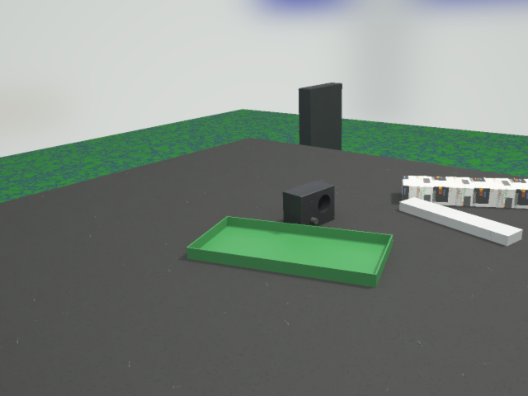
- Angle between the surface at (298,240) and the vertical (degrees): 90
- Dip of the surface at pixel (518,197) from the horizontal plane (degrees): 90
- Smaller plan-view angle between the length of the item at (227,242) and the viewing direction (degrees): 67
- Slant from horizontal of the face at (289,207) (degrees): 90
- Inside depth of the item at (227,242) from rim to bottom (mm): 13
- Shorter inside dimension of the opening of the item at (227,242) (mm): 105
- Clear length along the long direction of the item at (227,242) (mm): 220
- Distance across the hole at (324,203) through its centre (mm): 25
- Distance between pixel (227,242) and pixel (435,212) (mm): 282
